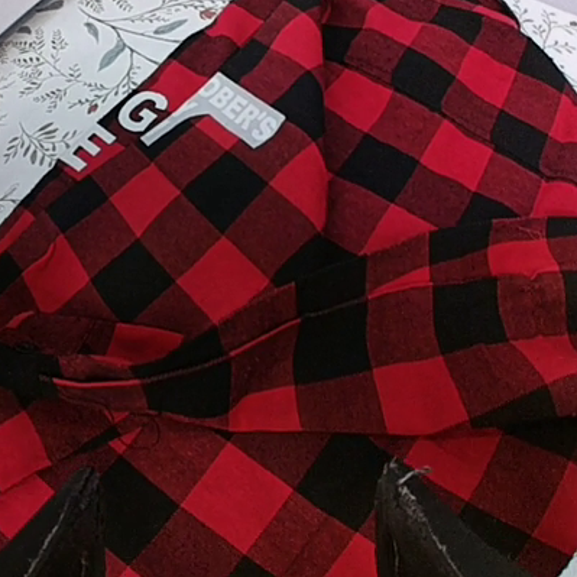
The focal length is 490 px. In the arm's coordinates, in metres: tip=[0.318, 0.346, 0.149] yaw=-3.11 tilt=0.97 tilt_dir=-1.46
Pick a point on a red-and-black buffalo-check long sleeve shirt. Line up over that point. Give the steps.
Red-and-black buffalo-check long sleeve shirt: at (430, 271)
Going straight down, the gripper lands at: (276, 491)
Error right in the picture ≈ 0.085 m
Error up in the picture ≈ 0.102 m
Picture right, in the arm's axes = (cos(yaw), sin(yaw)) = (cos(-3.11), sin(-3.11)) = (-1.000, -0.032)
Picture up, in the arm's axes = (-sin(yaw), cos(yaw)) = (0.032, -1.000)
Move = error right × picture right + error up × picture up = 0.085 × (-1.000, -0.032) + 0.102 × (0.032, -1.000) = (-0.082, -0.105) m
New position = tip + move = (0.318, 0.346) + (-0.082, -0.105) = (0.236, 0.241) m
Distance to move = √((-0.082)² + (-0.105)²) = 0.133 m
Lined up before moving (within 0.02 m)? 0.133 ≥ 0.02, so no
